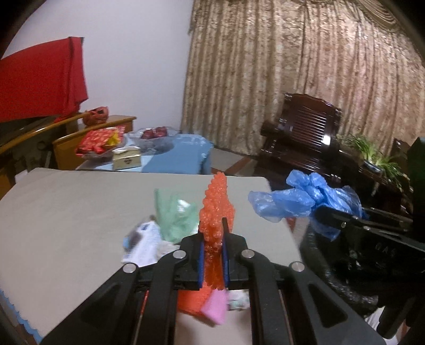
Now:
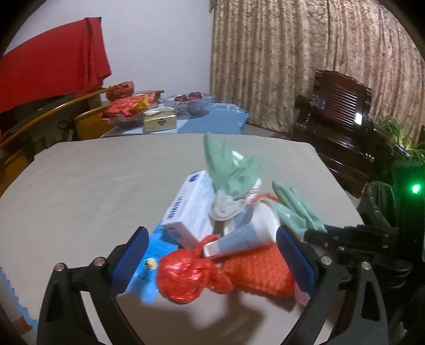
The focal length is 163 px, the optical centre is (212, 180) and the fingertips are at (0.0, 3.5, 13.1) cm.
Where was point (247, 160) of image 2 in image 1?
[191, 208]
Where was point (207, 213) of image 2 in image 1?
[153, 255]
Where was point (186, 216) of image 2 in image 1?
[136, 259]
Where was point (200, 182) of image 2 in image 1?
[150, 231]
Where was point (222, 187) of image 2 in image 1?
[166, 234]
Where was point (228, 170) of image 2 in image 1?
[172, 220]
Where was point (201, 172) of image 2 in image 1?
[151, 223]
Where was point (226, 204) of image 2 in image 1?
[167, 248]
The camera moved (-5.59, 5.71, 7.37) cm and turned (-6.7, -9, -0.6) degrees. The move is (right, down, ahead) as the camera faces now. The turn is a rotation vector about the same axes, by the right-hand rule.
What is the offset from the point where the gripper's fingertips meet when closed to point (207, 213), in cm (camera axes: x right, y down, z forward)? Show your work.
Same point in image 1: (153, 255)
Lens distortion: too large to triangulate
Estimated depth ~ 20.6 cm
Right of the camera = (x - centre x) * depth / focal length = (207 - 212) * 20.6 / 163 = -0.6 cm
Down from the camera = (y - centre y) * depth / focal length = (213 - 180) * 20.6 / 163 = 4.2 cm
From the fingertips = (right, down, depth) - fingertips = (-0.6, 4.2, 20.6) - (0.0, 3.5, 13.1) = (-0.6, 0.7, 7.5) cm
Between the fingers? no
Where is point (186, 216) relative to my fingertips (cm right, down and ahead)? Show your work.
Same point in image 1: (136, 259)
Lens distortion: too large to triangulate
Estimated depth ~ 17.0 cm
Right of the camera = (x - centre x) * depth / focal length = (186 - 212) * 17.0 / 163 = -2.7 cm
Down from the camera = (y - centre y) * depth / focal length = (216 - 180) * 17.0 / 163 = 3.8 cm
From the fingertips = (right, down, depth) - fingertips = (-2.7, 3.8, 17.0) - (0.0, 3.5, 13.1) = (-2.7, 0.3, 3.9) cm
Between the fingers? no
